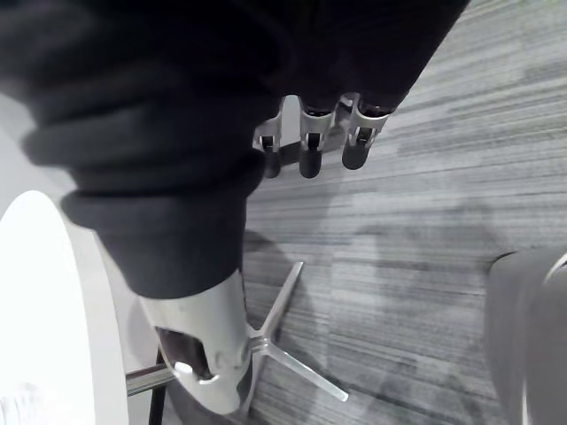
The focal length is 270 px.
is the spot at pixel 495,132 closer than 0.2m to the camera No.
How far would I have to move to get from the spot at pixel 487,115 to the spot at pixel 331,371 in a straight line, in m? 0.680m.
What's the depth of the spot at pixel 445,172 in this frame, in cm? 59.0cm.
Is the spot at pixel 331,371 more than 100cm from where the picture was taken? No.
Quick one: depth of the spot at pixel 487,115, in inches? 22.1in.
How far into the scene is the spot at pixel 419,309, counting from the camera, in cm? 57.5cm.
